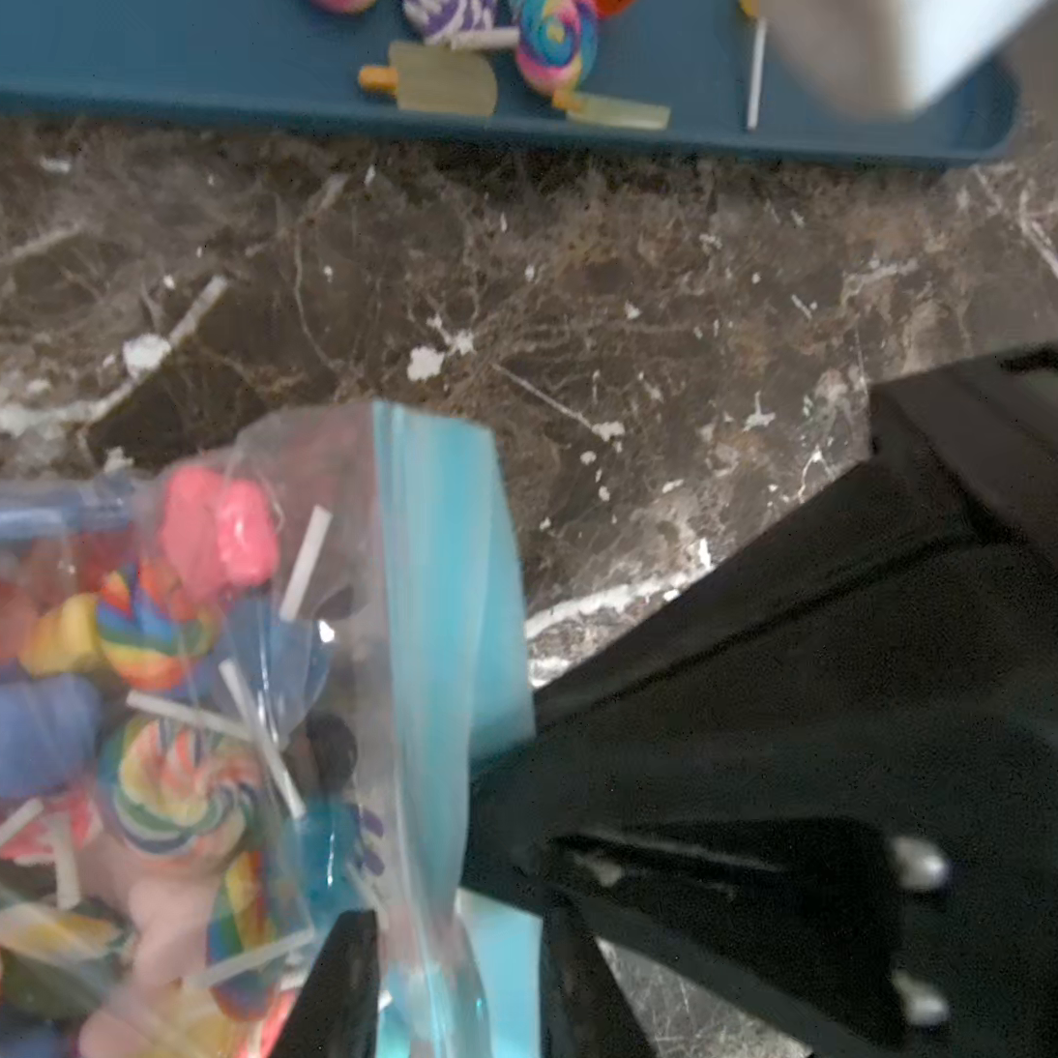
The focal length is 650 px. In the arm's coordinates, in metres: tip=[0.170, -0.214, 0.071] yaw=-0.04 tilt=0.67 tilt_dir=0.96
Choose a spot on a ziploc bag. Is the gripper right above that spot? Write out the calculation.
Ziploc bag: at (81, 743)
Where the gripper would land: (354, 833)
Offset right in the image ≈ -0.053 m
Offset up in the image ≈ 0.026 m
Image right, in the arm's axes = (cos(yaw), sin(yaw)) = (cos(-0.04), sin(-0.04)) = (0.999, -0.040)
Image up, in the arm's axes = (-sin(yaw), cos(yaw)) = (0.040, 0.999)
Move = offset right × image right + offset up × image up = -0.053 × (0.999, -0.040) + 0.026 × (0.040, 0.999) = (-0.052, 0.028) m
Goal = tip + move = (0.170, -0.214) + (-0.052, 0.028) = (0.118, -0.186) m
Length of the move = √((-0.052)² + 0.028²) = 0.059 m
Lined up (within 0.02 m)? 0.059 ≥ 0.02, so no
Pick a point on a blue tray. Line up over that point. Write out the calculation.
Blue tray: at (210, 62)
Where the gripper would land: (354, 833)
Offset right in the image ≈ -0.035 m
Offset up in the image ≈ 0.159 m
Image right, in the arm's axes = (cos(yaw), sin(yaw)) = (cos(-0.04), sin(-0.04)) = (0.999, -0.040)
Image up, in the arm's axes = (-sin(yaw), cos(yaw)) = (0.040, 0.999)
Move = offset right × image right + offset up × image up = -0.035 × (0.999, -0.040) + 0.159 × (0.040, 0.999) = (-0.029, 0.160) m
Goal = tip + move = (0.170, -0.214) + (-0.029, 0.160) = (0.141, -0.054) m
Length of the move = √((-0.029)² + 0.160²) = 0.163 m
Lined up to begin with (within 0.02 m)? 0.163 ≥ 0.02, so no
